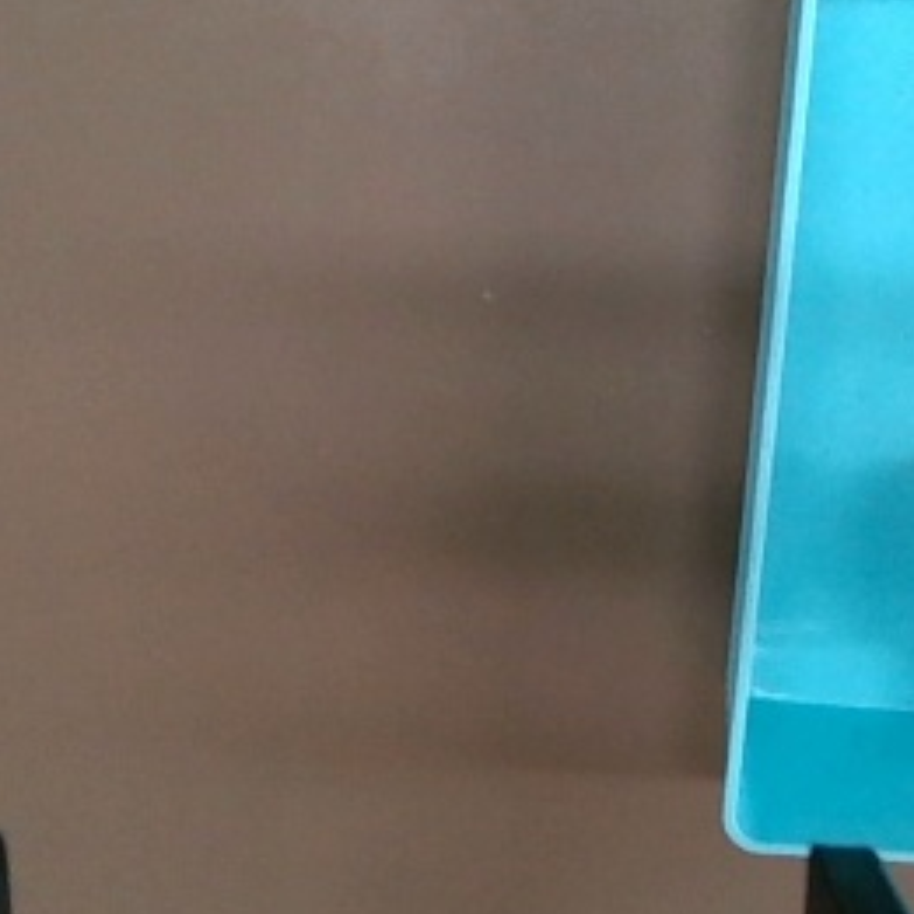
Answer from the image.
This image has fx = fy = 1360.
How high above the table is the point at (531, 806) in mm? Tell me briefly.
Relative to the table, the height of the point at (531, 806) is 0 millimeters.
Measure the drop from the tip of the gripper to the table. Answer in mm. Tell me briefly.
The tool tip's height over the table is 390 millimeters.
